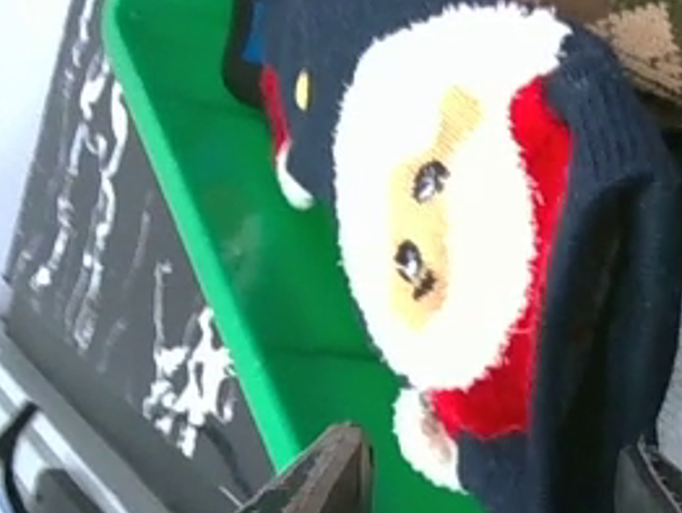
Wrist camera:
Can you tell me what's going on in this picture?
A dark navy knitted item with a fuzzy-bearded Santa face lies in a green bin, with the tips of a gripper at the bottom edge and a dark surface with white markings off to the left.
For my depth test, please say which of the surface at (x=446, y=102) and the surface at (x=45, y=371) is the farther object.
the surface at (x=45, y=371)
How long would a straight line from the basket wall located at (x=212, y=201) to the surface at (x=670, y=69) be?
approximately 7.3 inches
Length of the straight line joining the spot located at (x=462, y=201) and the surface at (x=446, y=102)?
approximately 0.6 inches
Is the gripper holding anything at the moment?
It doesn't appear to be holding anything
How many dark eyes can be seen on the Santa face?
Two
How much farther into the scene does the basket wall located at (x=212, y=201) lie than the spot located at (x=462, y=201)?
approximately 6.8 inches
